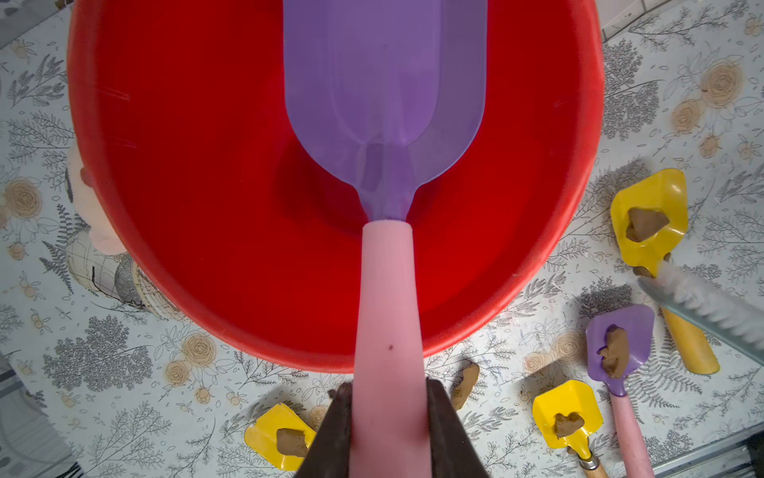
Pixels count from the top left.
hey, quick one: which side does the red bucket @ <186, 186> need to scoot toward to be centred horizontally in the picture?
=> Right.
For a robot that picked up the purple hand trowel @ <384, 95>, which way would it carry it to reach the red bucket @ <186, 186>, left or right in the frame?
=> Left.
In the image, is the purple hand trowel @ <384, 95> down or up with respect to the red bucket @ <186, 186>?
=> Up.
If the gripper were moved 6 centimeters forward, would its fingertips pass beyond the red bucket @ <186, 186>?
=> No.
